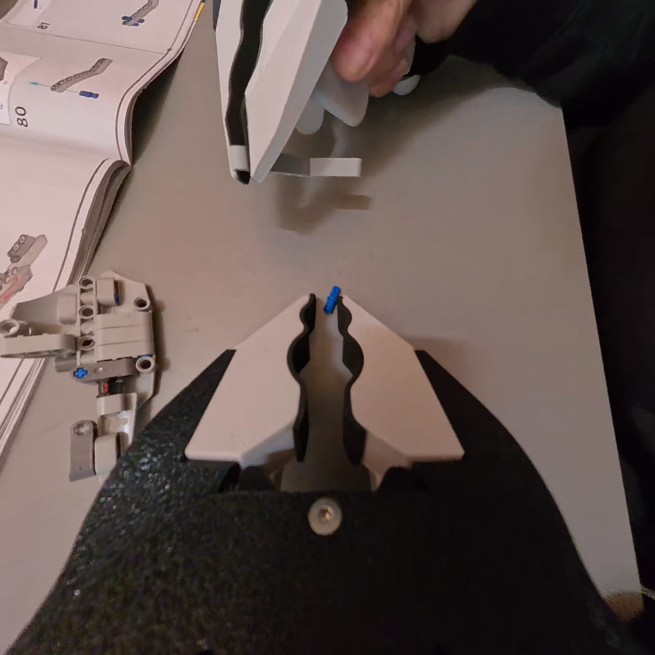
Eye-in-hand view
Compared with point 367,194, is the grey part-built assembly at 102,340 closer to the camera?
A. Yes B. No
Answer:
A
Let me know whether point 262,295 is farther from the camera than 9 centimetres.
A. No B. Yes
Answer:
B
